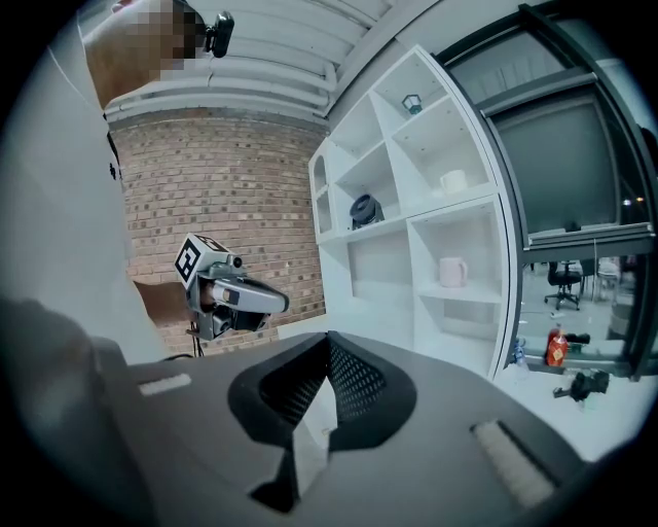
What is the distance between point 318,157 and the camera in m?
0.97

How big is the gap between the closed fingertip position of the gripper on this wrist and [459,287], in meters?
0.51

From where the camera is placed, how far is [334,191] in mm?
840

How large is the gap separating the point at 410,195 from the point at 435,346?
0.59 meters

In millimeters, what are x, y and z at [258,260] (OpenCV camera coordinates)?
(-490, 15, 1020)

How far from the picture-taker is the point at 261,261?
1029 millimetres

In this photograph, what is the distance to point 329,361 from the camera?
9.7 centimetres

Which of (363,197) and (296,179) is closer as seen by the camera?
(363,197)

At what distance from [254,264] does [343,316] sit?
2.310ft

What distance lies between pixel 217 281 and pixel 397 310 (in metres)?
0.91

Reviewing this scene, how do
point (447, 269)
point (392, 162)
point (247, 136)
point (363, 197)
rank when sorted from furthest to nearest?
1. point (247, 136)
2. point (363, 197)
3. point (392, 162)
4. point (447, 269)

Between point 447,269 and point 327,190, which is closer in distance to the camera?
point 447,269

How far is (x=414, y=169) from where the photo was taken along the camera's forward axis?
534mm

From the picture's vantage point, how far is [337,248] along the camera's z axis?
115.9 centimetres

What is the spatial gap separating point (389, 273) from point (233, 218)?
1074mm

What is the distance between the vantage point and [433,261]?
53.0 cm

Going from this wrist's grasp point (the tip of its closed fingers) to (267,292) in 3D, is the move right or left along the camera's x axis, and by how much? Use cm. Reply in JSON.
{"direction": "left", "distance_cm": 7.5}

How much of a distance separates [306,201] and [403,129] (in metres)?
0.91

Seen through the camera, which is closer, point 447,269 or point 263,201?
point 447,269

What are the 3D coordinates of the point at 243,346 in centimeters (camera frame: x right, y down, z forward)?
(-60.0, 60.9, 91.7)

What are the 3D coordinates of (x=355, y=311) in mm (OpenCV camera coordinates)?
(184, 376, 1071)

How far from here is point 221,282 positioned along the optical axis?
18.4 cm

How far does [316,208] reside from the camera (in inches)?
41.32

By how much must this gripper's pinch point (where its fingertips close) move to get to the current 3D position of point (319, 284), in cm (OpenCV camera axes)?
(-7.6, 15.4, 112.7)

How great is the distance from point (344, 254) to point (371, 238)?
26.8 cm

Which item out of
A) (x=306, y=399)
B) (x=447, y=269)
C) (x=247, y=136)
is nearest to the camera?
(x=306, y=399)

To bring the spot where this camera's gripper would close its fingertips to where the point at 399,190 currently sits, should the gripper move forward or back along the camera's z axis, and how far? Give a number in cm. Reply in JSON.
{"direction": "forward", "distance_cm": 38.7}
